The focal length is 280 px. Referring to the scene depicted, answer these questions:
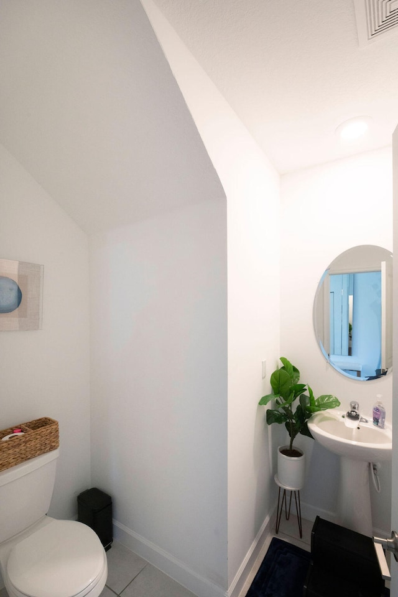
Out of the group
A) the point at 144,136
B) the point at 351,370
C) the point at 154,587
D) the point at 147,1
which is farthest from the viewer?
the point at 351,370

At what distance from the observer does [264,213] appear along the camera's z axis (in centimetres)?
188

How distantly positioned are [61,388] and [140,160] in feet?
4.88

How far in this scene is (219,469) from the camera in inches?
55.2

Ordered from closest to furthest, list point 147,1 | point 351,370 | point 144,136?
point 147,1 → point 144,136 → point 351,370

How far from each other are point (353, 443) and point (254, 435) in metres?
0.53

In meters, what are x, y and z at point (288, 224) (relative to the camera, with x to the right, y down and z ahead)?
(0.68, -0.56, 2.14)

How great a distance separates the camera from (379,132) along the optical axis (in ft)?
5.44

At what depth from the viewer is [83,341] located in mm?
1992

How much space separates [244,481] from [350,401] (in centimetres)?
89

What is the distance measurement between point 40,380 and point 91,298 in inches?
24.0

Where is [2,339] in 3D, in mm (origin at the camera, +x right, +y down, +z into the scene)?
(-1086, 225, 1554)

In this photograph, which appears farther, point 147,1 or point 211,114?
point 211,114

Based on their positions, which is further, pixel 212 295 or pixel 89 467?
pixel 89 467

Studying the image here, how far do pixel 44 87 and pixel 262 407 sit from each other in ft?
6.71

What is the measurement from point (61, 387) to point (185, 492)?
3.30 feet

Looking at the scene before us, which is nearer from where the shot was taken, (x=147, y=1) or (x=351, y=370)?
(x=147, y=1)

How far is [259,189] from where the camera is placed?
180 cm

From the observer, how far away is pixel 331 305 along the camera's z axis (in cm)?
197

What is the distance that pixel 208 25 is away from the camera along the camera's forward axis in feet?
3.50

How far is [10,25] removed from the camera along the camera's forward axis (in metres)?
1.03

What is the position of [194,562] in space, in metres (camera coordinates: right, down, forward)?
(-0.02, 1.40, 1.49)

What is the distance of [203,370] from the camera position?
1.45 m
